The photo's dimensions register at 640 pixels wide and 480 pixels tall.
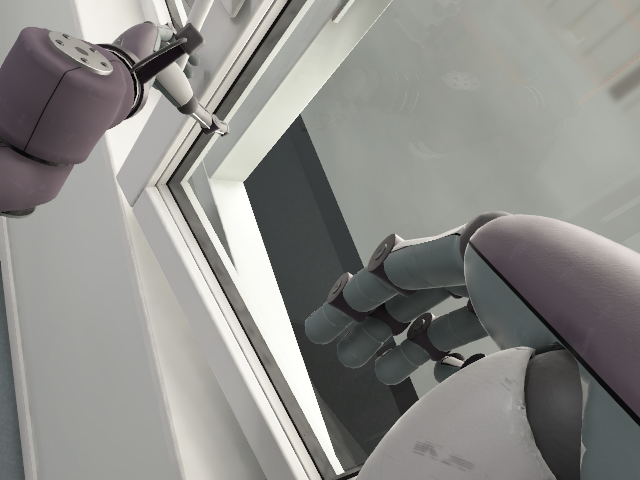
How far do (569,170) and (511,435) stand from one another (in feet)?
7.60

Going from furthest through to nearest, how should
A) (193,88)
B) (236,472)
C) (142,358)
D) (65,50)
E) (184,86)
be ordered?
(142,358) → (236,472) → (193,88) → (184,86) → (65,50)

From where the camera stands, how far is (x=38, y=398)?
145.9 cm

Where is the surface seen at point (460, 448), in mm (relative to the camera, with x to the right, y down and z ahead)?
(20, 30, 79)

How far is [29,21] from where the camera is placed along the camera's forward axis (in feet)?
5.22

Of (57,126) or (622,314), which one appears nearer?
(622,314)

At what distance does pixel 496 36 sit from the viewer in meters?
2.41

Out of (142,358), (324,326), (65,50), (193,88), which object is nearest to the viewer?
(324,326)

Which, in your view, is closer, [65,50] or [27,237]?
[65,50]

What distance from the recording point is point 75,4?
1.09 meters

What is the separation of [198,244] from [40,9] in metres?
1.11

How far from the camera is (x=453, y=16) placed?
101.74 inches

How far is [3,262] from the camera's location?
5.696 ft

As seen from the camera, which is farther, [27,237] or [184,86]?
[27,237]

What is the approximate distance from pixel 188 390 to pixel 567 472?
772 mm

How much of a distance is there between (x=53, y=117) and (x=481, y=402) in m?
0.37

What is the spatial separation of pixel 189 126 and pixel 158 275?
0.26m

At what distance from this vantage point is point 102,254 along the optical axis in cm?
111.8

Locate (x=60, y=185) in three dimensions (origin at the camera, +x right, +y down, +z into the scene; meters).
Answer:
(-0.200, -0.042, 0.420)

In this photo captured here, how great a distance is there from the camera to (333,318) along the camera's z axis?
20.9 centimetres

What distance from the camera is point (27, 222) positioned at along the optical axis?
1574mm

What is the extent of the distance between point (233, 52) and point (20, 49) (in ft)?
1.04

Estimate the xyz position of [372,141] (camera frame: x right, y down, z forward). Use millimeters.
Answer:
(285, -535, 2968)
